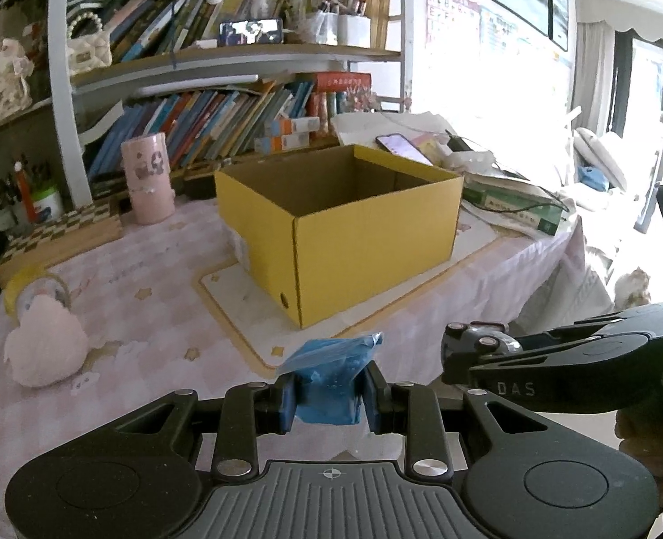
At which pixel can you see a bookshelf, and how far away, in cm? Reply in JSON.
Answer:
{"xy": [225, 114], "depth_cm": 74.8}

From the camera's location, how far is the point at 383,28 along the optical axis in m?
0.84

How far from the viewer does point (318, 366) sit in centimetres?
12.1

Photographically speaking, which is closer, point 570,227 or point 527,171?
point 570,227

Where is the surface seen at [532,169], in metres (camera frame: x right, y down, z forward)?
(1.295, -0.668, 1.823)

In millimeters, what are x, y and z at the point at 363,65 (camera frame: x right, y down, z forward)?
(118, -767, 1084)

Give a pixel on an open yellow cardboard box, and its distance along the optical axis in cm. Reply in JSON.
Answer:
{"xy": [341, 226], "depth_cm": 29.0}

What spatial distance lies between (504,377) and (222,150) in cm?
83.2

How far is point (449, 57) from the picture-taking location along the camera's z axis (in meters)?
1.35

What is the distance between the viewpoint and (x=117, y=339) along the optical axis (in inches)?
11.92

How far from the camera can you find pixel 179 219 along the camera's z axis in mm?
565

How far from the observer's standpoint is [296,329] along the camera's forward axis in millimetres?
321

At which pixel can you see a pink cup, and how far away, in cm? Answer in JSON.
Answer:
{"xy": [149, 177], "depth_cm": 51.6}

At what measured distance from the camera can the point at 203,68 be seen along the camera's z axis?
707 mm

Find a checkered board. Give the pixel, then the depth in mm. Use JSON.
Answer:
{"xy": [61, 230], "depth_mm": 457}

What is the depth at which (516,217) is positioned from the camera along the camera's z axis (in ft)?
1.78

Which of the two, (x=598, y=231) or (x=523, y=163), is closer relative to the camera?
(x=598, y=231)

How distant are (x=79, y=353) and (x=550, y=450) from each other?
35.7 cm

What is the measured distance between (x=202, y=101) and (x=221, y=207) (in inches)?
18.30

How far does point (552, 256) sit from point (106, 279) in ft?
2.74

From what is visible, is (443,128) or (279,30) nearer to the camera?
(279,30)

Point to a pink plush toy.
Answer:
[46, 338]

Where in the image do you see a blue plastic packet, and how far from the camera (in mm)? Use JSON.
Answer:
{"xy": [332, 374], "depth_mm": 120}
